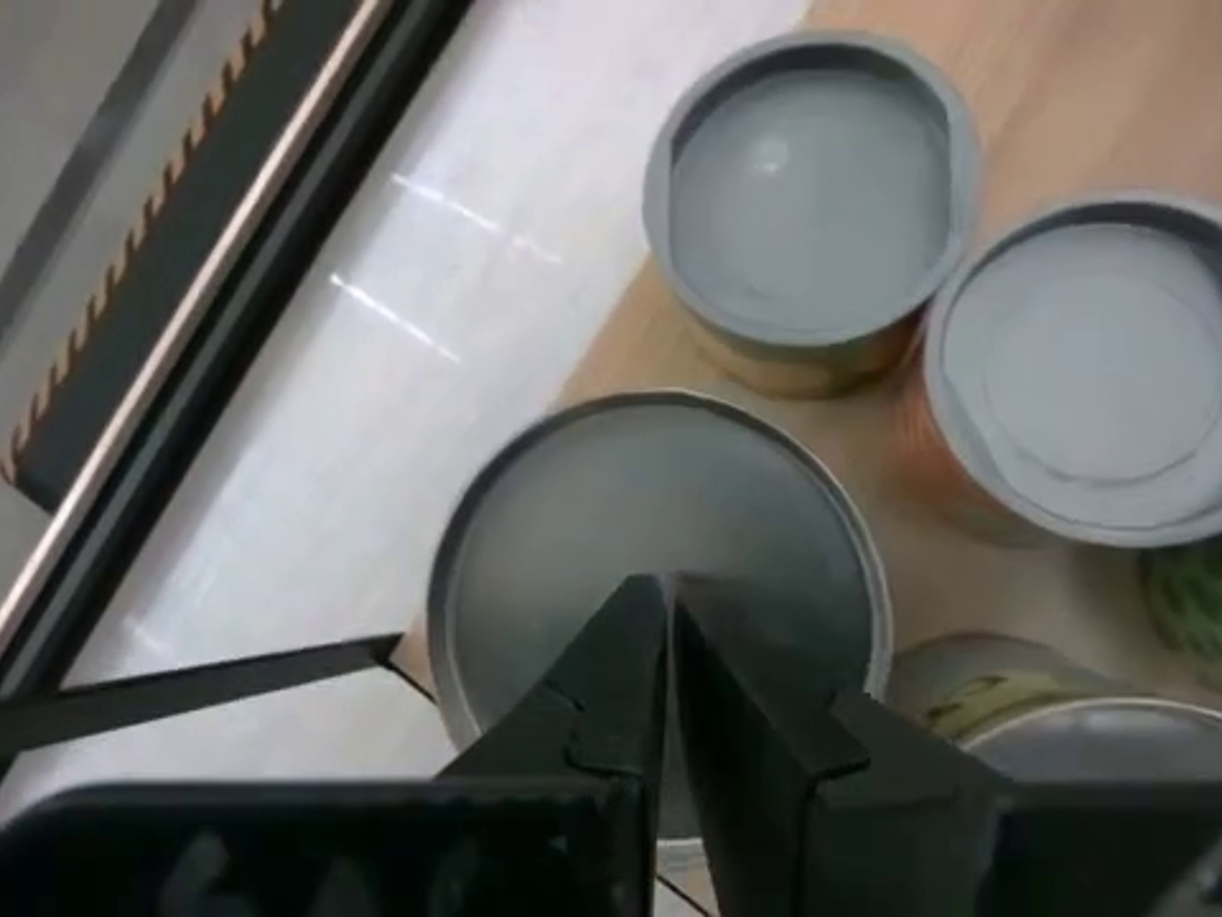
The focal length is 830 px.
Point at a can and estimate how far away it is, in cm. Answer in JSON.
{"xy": [808, 187], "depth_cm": 16.8}
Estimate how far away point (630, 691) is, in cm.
7.2
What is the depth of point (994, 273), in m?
0.155
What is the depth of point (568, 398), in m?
0.226
